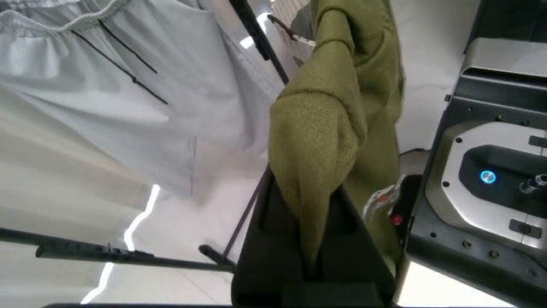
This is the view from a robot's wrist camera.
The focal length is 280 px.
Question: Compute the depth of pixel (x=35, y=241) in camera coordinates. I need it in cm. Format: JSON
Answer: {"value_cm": 51.6}

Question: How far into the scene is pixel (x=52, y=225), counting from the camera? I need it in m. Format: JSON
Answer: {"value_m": 1.135}

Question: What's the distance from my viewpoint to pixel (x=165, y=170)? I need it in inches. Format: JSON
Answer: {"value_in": 35.3}

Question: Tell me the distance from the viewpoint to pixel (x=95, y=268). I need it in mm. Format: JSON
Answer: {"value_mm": 1314}

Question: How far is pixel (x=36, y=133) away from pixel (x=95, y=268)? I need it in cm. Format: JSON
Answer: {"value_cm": 69.6}

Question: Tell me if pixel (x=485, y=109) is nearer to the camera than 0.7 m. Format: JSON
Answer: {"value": true}

